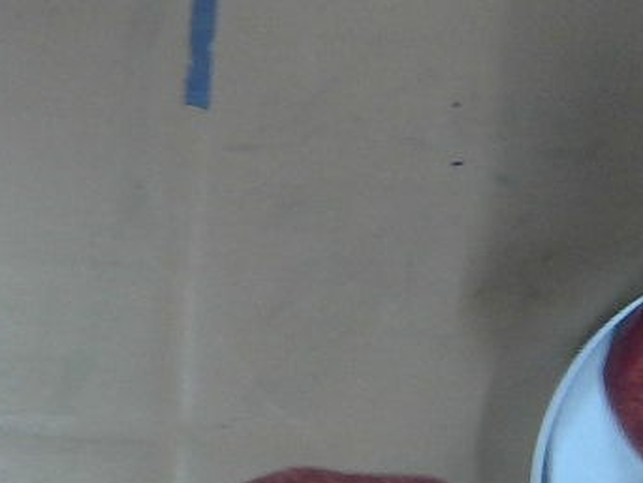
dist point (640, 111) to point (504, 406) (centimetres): 13.5
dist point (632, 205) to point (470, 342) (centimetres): 8.9
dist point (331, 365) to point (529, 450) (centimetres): 9.3
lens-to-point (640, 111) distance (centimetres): 37.0
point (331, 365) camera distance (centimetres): 36.3
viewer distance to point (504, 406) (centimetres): 37.4
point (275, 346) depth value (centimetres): 35.9
